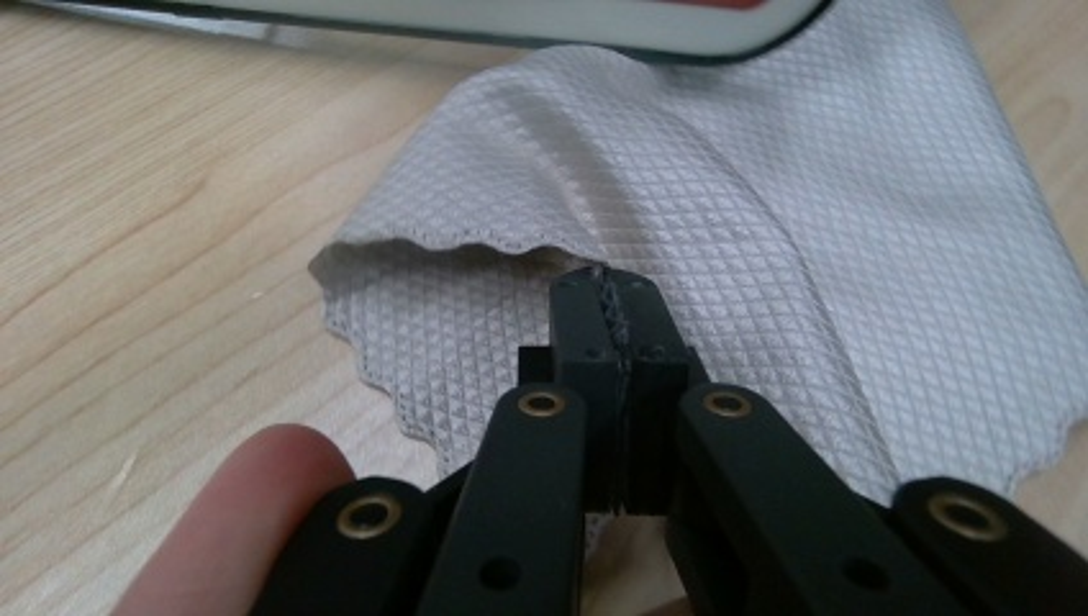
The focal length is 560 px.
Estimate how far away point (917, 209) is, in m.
0.131
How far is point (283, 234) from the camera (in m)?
0.122
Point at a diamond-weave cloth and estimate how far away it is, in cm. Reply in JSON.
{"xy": [822, 232], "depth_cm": 12.7}
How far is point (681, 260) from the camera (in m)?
0.102
